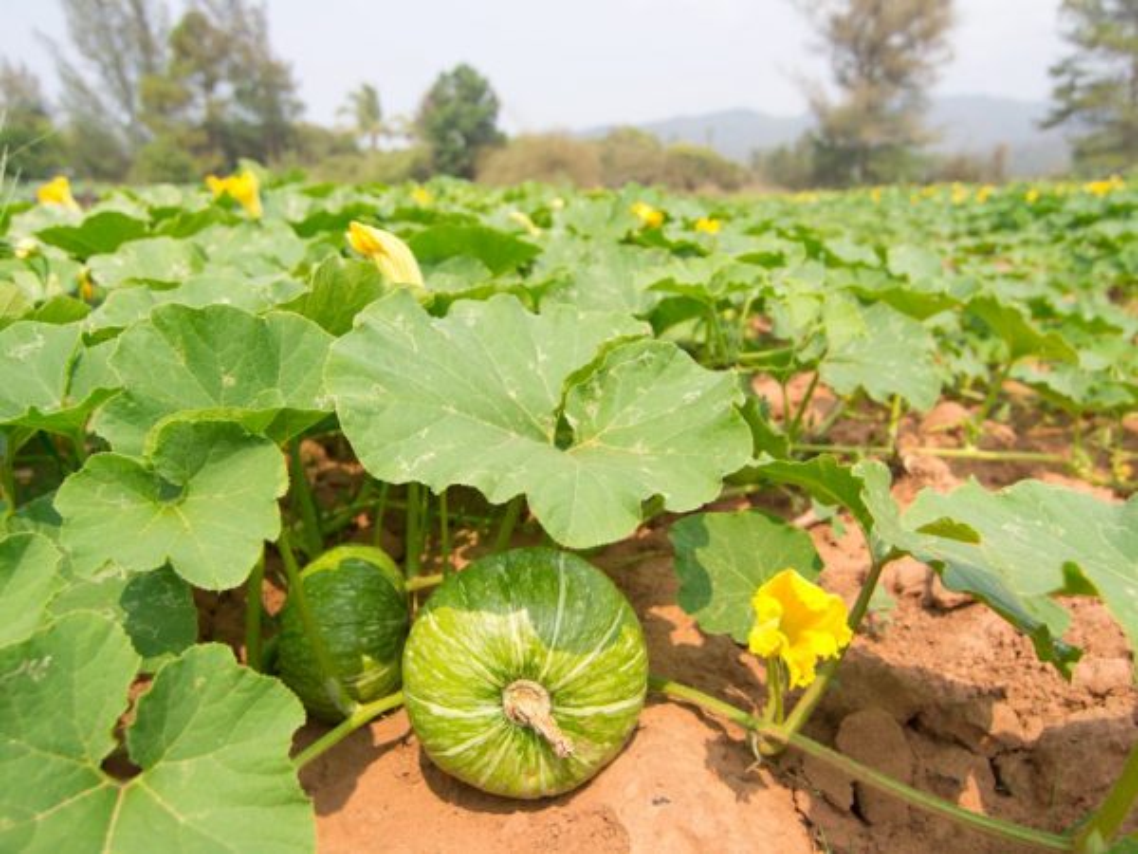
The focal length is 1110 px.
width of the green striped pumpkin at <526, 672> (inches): 7
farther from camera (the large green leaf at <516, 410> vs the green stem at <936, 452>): green stem
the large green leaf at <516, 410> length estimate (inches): 12
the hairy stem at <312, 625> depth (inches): 30
